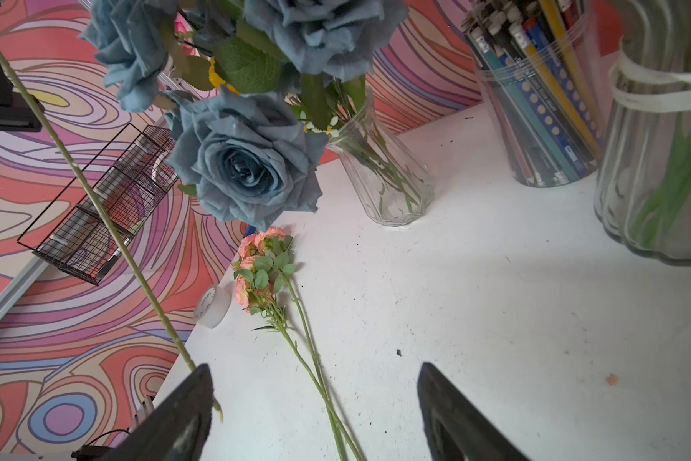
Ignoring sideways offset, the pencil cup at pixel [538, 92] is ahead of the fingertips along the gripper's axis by 19.5 cm.
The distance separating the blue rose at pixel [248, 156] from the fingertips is 12.1 cm.
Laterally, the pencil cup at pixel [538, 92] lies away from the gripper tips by 19.5 cm to the right.
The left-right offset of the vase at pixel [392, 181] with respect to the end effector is 10.3 cm to the right.
